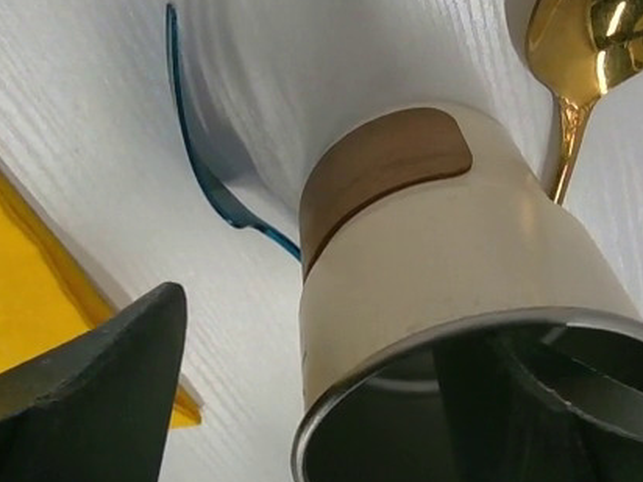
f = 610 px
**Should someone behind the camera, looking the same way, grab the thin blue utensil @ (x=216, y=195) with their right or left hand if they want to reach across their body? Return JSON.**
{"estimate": "right"}

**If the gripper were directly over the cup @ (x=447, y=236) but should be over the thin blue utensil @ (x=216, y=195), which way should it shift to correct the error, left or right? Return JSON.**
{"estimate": "left"}

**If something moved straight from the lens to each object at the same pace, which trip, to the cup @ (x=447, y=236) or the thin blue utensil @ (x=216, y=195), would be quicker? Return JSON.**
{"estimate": "the cup"}

